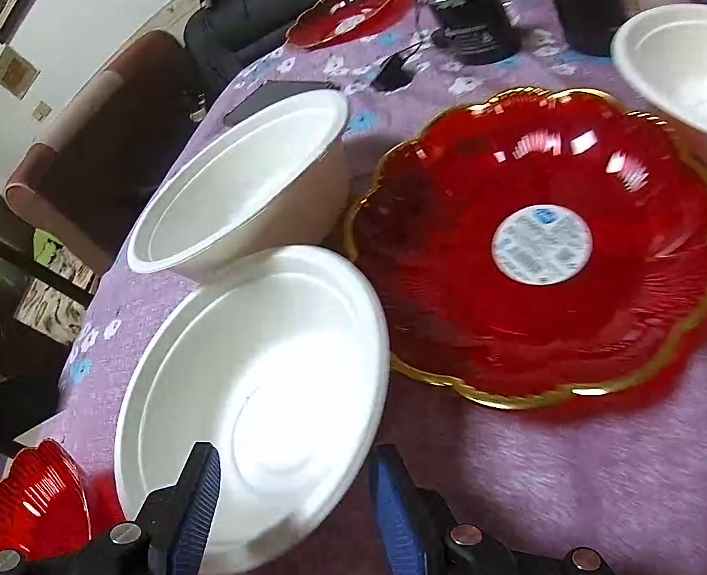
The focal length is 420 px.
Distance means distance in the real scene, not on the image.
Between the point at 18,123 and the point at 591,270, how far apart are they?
2904 millimetres

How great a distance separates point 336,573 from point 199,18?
5.445ft

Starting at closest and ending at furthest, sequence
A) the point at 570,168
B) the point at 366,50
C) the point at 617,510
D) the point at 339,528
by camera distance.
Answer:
the point at 617,510 < the point at 339,528 < the point at 570,168 < the point at 366,50

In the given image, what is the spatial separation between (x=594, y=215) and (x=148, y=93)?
159.1 centimetres

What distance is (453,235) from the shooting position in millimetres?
189

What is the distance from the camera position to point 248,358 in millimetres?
186

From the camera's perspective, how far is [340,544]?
0.449 ft

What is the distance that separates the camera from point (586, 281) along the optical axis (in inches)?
5.79

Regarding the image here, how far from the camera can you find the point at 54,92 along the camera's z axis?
1.68 meters

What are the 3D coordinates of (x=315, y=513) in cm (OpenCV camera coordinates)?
(-0.9, 6.1, 10.1)

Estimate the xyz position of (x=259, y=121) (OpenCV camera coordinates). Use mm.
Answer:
(-54, -104, 239)

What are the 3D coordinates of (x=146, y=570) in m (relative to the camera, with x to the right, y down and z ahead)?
(-0.039, 0.055, 0.061)

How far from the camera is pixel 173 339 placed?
0.606 feet

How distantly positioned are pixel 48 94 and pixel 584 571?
8.560 ft

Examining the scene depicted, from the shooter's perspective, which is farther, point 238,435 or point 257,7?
point 257,7

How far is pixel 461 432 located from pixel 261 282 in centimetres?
10.5

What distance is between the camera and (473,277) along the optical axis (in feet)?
0.57

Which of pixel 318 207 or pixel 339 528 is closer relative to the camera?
pixel 339 528

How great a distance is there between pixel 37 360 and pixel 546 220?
32.10 inches

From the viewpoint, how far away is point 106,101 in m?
1.15

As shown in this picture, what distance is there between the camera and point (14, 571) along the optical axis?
0.04 metres

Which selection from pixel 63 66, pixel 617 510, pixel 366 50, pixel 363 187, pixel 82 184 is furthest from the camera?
pixel 63 66

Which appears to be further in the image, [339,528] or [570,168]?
[570,168]
